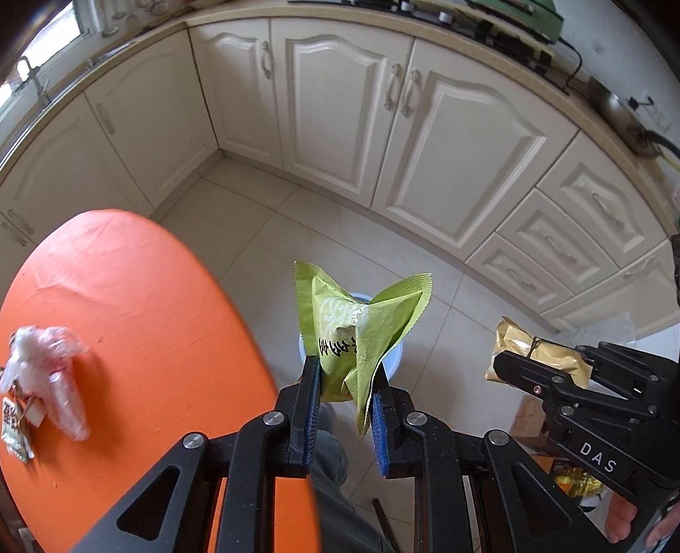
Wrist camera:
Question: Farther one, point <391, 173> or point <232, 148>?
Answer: Point <232, 148>

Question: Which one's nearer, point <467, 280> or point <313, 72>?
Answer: Point <313, 72>

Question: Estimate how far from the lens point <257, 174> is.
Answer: 120.5cm

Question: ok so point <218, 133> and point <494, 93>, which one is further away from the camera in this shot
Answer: Point <218, 133>

